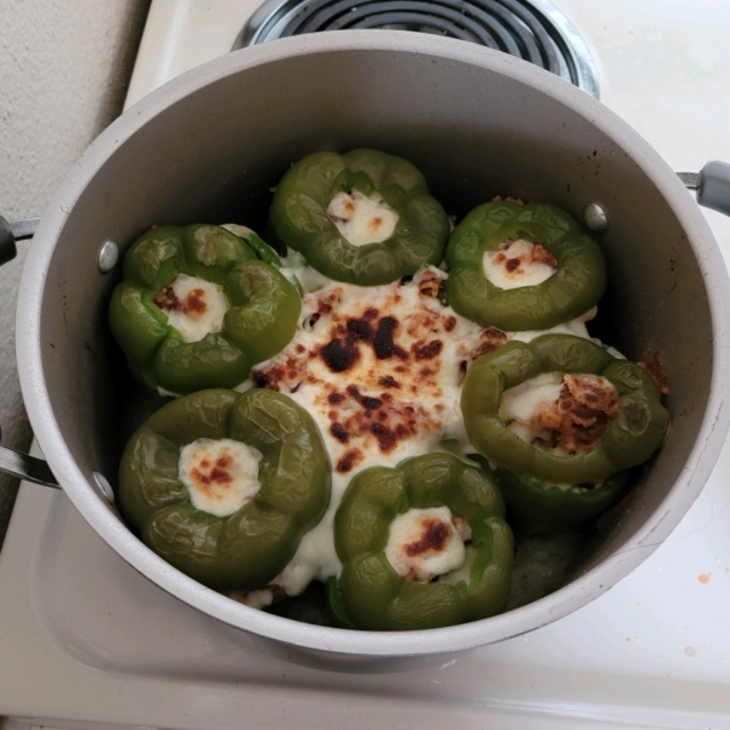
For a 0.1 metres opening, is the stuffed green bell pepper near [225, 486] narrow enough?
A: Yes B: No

A: Yes

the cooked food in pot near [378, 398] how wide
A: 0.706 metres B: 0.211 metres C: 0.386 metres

B: 0.211 metres

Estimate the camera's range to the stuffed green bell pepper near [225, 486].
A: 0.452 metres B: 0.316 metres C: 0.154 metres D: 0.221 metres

A: 0.452 metres

